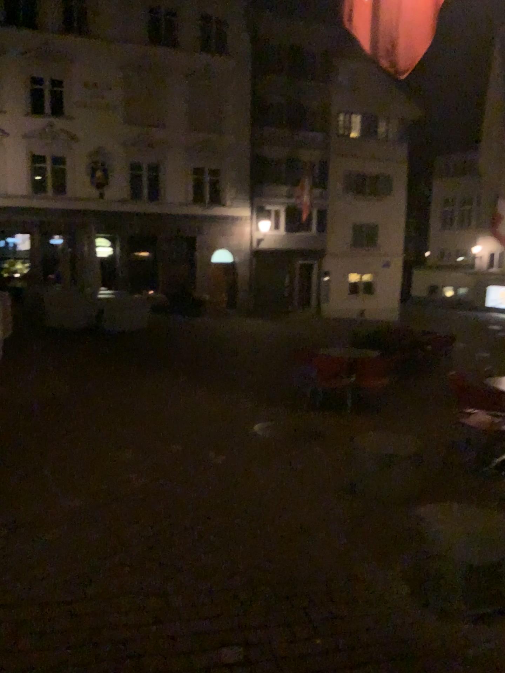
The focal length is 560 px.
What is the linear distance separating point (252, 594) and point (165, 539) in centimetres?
71

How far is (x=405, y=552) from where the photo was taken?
327cm

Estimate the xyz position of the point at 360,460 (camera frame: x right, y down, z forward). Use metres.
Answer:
(0.95, 1.15, 4.93)

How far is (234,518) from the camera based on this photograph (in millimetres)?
3637

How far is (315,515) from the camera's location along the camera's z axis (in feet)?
12.4

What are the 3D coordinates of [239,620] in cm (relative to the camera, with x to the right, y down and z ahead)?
(-5, 132, 257)

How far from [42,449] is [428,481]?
310 cm

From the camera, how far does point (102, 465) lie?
4406 millimetres

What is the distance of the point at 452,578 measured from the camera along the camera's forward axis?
8.85ft

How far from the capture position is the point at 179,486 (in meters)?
4.11

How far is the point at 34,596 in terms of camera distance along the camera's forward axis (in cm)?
263

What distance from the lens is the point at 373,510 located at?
3.86 meters

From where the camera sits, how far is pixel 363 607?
2.73 m

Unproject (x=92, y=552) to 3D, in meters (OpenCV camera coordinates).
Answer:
(-0.86, 1.21, 3.06)
